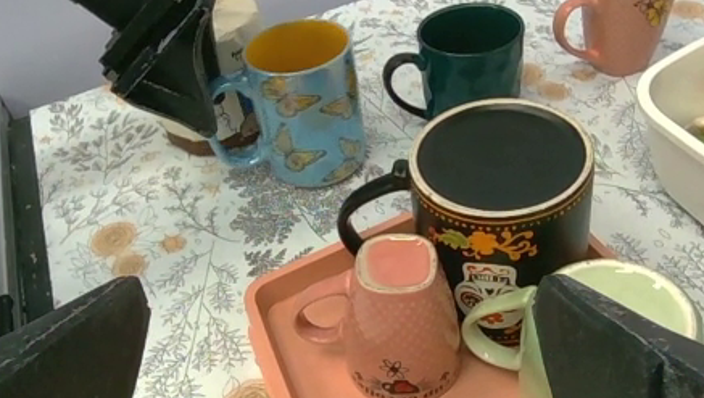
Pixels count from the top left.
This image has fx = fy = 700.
Q1. which one is more distant pixel (176, 182) or pixel (517, 160)
A1. pixel (176, 182)

Q2. At what distance from the camera does pixel (672, 223) appear, in mm? A rough figure will do.
A2. about 507 mm

Q3. Between pixel (91, 374) and pixel (619, 250), which is nearer the lens?
A3. pixel (91, 374)

